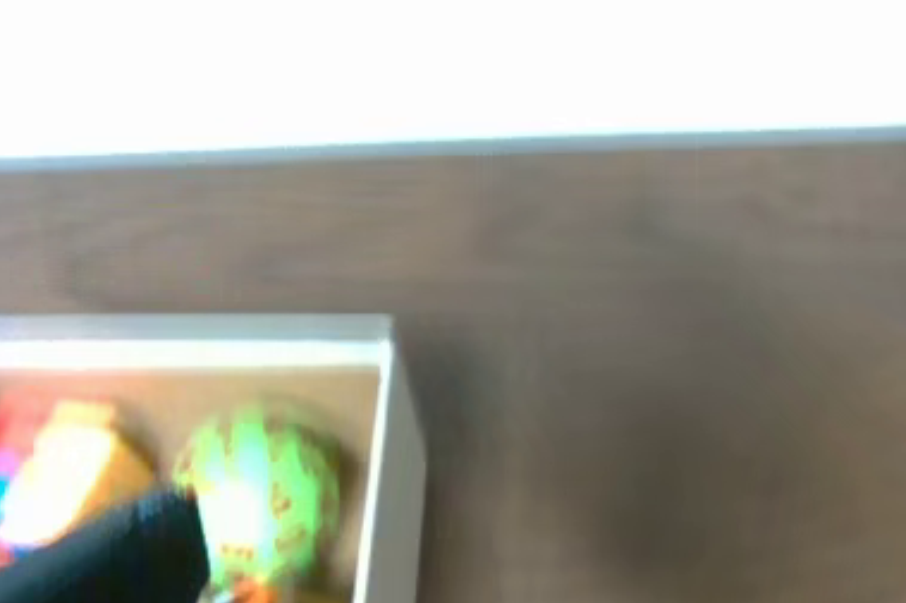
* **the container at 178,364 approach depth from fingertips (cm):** 17.9
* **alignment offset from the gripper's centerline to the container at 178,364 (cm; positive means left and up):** 14.6, -8.0
